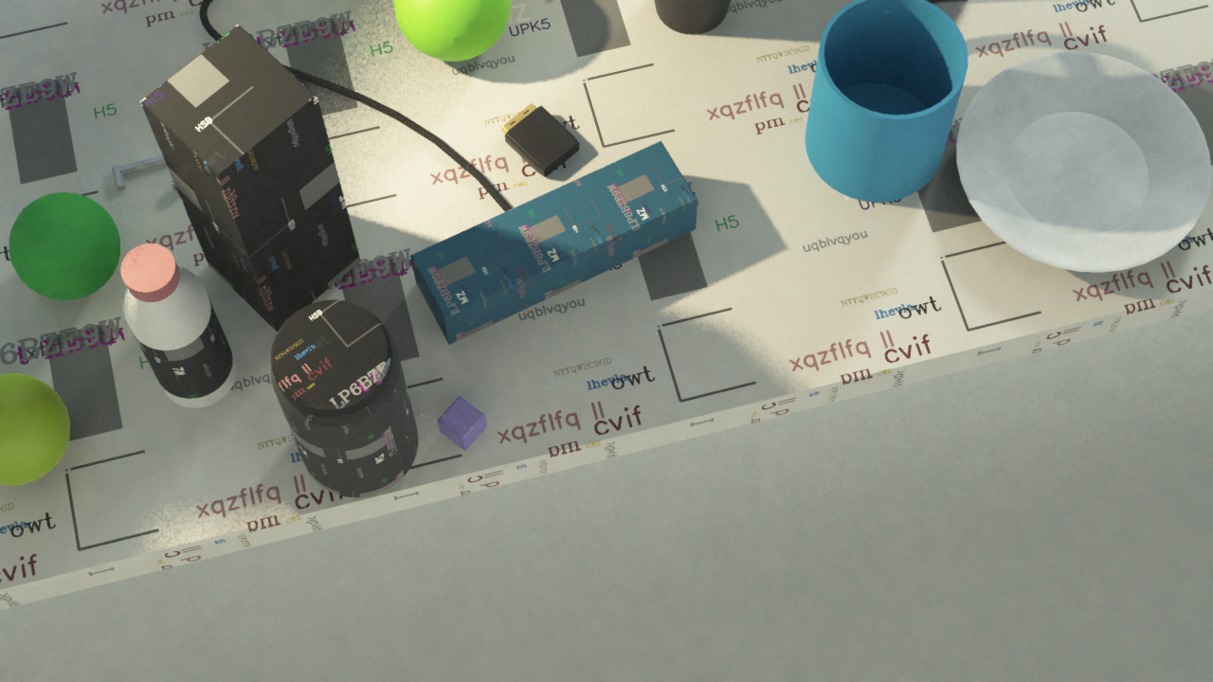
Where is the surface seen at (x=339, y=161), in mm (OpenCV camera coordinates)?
(-173, -116, 1301)

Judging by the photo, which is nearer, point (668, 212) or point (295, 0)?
point (668, 212)

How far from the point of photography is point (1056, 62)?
1.30m

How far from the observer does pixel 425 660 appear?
1788 millimetres

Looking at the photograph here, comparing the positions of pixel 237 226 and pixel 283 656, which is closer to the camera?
pixel 237 226

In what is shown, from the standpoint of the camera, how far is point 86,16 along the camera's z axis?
1.35 meters

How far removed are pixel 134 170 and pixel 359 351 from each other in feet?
0.95

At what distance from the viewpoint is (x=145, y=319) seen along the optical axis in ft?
3.70

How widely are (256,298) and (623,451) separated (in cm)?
24.3

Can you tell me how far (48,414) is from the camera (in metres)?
1.18

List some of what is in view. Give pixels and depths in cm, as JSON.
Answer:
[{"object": "ball", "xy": [64, 246], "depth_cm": 120.7}, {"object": "bottle", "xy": [176, 328], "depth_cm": 113.5}]

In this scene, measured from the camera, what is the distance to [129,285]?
110.4 centimetres

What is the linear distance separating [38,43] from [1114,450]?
1.04 meters

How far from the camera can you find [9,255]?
123.0 centimetres

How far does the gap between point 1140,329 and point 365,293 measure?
0.93m

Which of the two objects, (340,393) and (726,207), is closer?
(340,393)

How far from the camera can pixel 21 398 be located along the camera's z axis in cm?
116.9

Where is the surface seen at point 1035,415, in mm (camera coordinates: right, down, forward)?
(401, 70, 1881)
